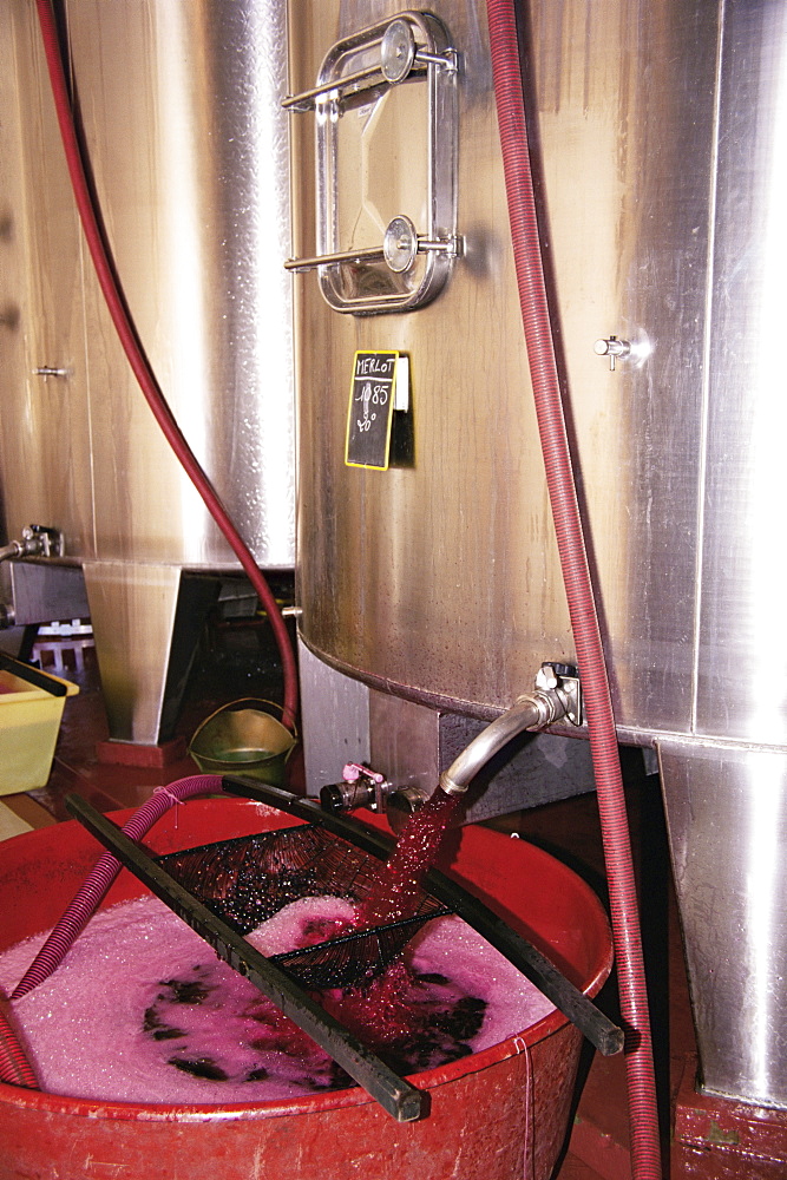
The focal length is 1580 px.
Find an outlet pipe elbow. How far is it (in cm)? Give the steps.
Location: (500, 736)
Edges: (441, 786), (556, 693)
Size in pixels = √((556 - 441)² + (786 - 693)²) = 148 px
Actual size ≈ 27.7 cm
Depth = focal length · actual size / size in pixels = 1580 · 27.7 / 148 = 295.7 cm
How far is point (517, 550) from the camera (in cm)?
303.6
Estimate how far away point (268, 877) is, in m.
3.484
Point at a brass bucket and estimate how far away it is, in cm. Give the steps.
Location: (243, 742)
Edges: (194, 735), (293, 749)
Size in pixels = √((293 - 194)² + (749 - 735)²) = 100 px
Actual size ≈ 29.5 cm
Depth = focal length · actual size / size in pixels = 1580 · 29.5 / 100 = 466.1 cm
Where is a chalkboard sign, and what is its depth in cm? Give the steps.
Location: (371, 410)
Edges: (365, 466), (376, 352)
Size in pixels = √((376 - 365)² + (466 - 352)²) = 115 px
Actual size ≈ 24.0 cm
Depth = focal length · actual size / size in pixels = 1580 · 24.0 / 115 = 329.7 cm
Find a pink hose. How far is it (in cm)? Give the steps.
Location: (105, 878)
Edges: (11, 996), (192, 774)
Size in pixels = √((192 - 11)² + (996 - 774)²) = 286 px
Actual size ≈ 59.8 cm
Depth = focal length · actual size / size in pixels = 1580 · 59.8 / 286 = 330.4 cm
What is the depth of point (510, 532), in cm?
304.4
